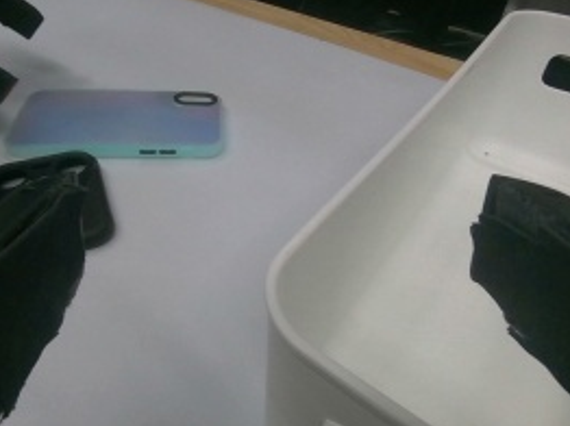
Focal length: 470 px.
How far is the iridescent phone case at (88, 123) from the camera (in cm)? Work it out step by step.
Actual size ≈ 15.1 cm
Endpoints: (14, 123), (222, 123)
Size in the image = 222 - 14 = 208 px
Distance from the camera = focal length · actual size / size in the image = 470 · 15.1 / 208 = 34.1 cm
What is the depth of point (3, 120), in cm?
34.5
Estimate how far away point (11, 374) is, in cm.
6.8
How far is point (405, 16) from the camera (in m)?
1.946
